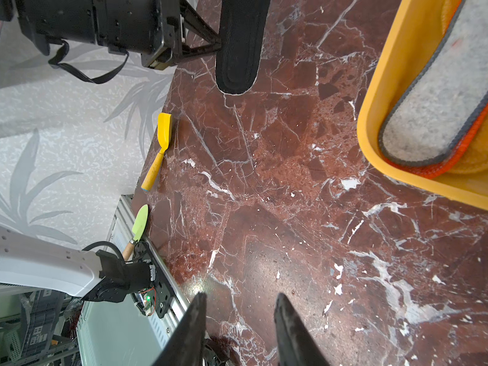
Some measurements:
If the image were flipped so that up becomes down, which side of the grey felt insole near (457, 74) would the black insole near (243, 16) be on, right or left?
left
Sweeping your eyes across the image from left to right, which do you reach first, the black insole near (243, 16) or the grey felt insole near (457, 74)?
the black insole
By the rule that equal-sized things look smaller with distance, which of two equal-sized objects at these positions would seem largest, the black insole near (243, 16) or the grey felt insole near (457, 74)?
the grey felt insole
